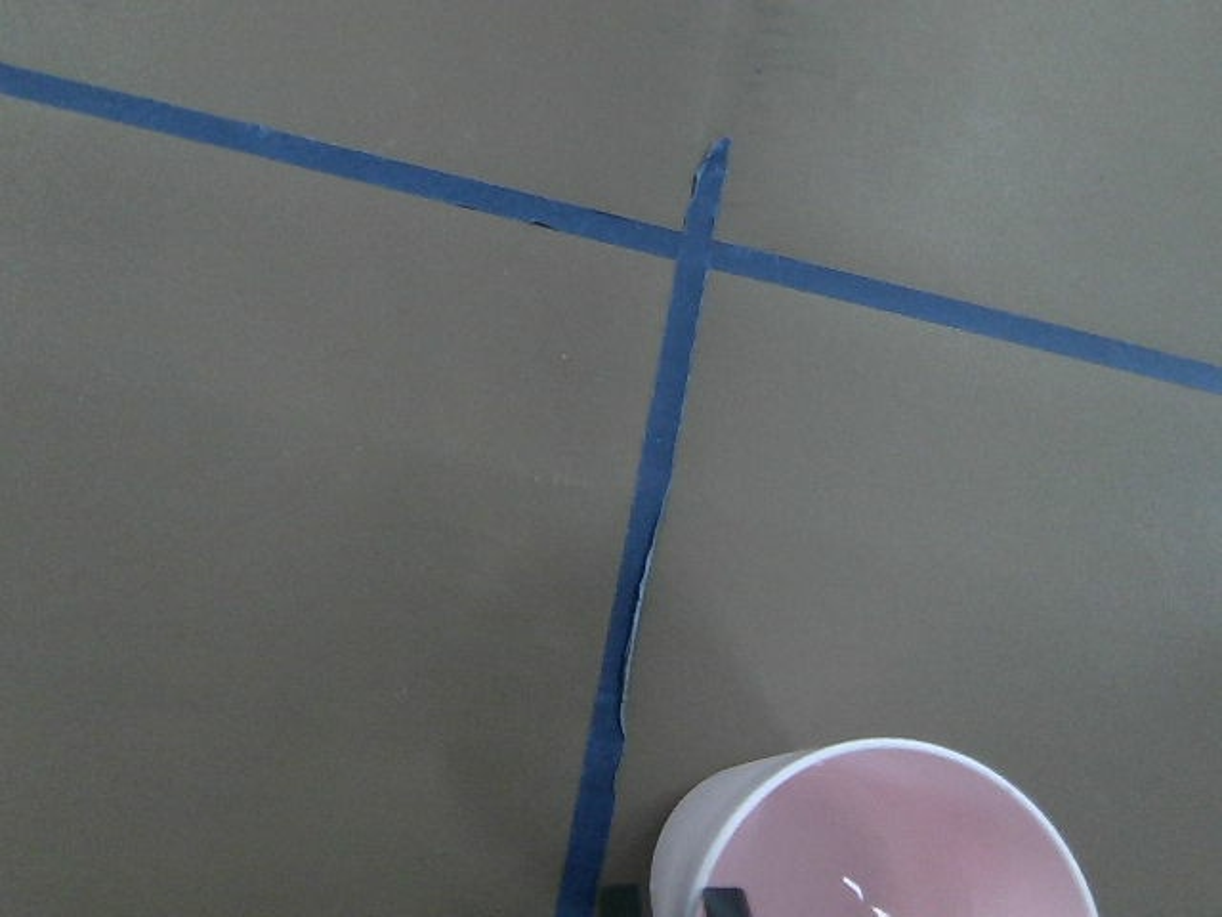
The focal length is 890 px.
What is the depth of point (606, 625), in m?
0.243
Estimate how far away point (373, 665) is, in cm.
23.2
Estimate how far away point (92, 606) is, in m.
0.226
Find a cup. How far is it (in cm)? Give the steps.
Location: (879, 841)
Opposite edges: (663, 828), (1054, 828)
Size in pixels = 1054 - 663 = 391 px
Physical size ≈ 9.0 cm
Distance = focal length × physical size / size in pixels = 890 × 9.0 / 391 = 20.5 cm
